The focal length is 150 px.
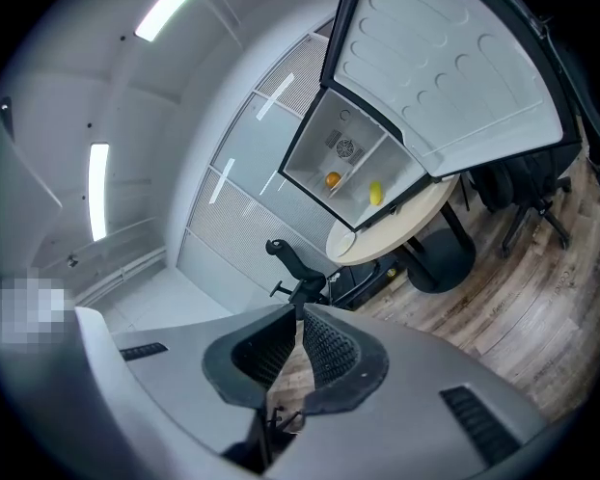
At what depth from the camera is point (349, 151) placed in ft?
1.896

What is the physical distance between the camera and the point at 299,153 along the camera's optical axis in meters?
0.557

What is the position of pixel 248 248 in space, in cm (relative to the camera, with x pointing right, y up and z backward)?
(-69.7, -11.3, -190.3)

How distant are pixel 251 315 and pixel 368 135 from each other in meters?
0.717

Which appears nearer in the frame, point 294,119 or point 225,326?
point 225,326

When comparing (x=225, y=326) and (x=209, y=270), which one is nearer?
(x=225, y=326)

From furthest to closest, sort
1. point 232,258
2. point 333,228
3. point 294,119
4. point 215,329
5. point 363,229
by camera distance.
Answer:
point 232,258
point 294,119
point 333,228
point 363,229
point 215,329

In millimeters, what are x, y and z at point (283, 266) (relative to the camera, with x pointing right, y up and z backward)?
(-225, -355, -1918)

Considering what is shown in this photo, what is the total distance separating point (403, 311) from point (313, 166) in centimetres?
113.7

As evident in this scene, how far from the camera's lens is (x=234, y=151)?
1.491m

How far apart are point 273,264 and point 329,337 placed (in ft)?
6.272

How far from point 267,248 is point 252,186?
2.468 feet

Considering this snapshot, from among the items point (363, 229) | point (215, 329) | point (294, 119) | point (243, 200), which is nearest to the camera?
point (215, 329)

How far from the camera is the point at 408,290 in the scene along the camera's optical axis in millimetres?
940

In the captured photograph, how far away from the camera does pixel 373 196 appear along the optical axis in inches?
20.83

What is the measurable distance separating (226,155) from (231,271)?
64.26 inches

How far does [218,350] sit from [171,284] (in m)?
3.475

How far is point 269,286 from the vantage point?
2079 millimetres

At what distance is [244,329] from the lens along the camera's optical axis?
7.2 cm

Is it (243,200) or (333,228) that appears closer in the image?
(333,228)

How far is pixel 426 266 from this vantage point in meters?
0.888

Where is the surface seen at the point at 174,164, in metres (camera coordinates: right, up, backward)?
(-1.935, 1.146, -1.654)

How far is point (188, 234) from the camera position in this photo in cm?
202.6
